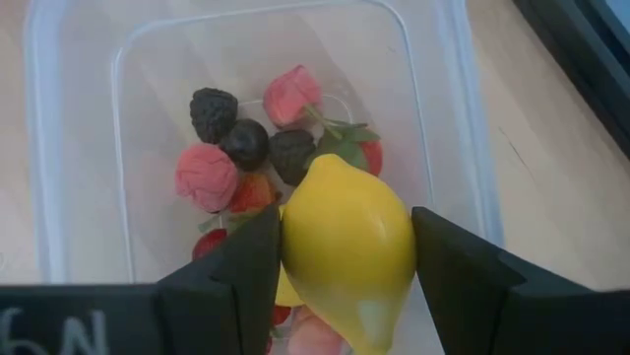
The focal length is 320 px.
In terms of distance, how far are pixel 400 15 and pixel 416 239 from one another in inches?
5.06

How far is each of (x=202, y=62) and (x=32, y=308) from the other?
0.16 meters

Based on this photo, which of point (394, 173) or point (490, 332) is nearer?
point (490, 332)

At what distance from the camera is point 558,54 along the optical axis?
6.85 inches

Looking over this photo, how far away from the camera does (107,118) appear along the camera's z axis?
0.560ft

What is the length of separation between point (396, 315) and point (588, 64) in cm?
17.5

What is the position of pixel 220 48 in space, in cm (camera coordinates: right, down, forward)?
(-5.0, -6.8, 17.0)

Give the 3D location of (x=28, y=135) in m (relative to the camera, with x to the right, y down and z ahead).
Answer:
(-0.153, -0.022, 0.170)

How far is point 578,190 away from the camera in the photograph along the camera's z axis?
0.17m

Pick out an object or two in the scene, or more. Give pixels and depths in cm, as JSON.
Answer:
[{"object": "yellow lemon", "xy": [346, 246], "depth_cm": 9.0}, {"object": "tupperware", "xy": [69, 177], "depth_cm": 16.9}]

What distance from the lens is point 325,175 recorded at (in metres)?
0.10

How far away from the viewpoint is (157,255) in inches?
6.58

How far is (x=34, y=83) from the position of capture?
0.17m

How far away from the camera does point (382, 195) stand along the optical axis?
9.8 centimetres

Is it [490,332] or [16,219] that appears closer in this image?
[490,332]

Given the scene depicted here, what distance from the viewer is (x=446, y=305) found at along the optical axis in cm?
8.0

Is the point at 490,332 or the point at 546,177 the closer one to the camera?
the point at 490,332

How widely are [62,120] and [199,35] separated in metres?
0.09
